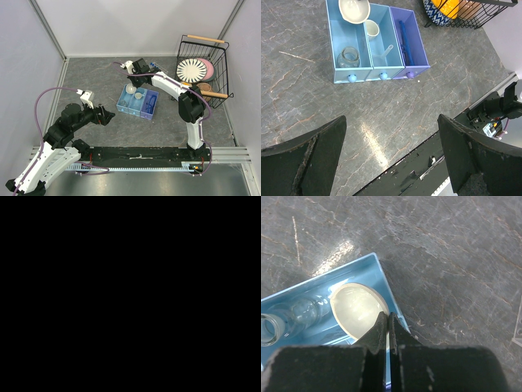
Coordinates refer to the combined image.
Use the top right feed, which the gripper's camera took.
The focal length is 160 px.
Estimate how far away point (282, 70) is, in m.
0.322
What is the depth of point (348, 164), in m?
0.333
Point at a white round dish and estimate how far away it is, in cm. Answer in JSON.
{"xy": [354, 9], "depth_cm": 33.2}
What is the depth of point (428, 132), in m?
0.437
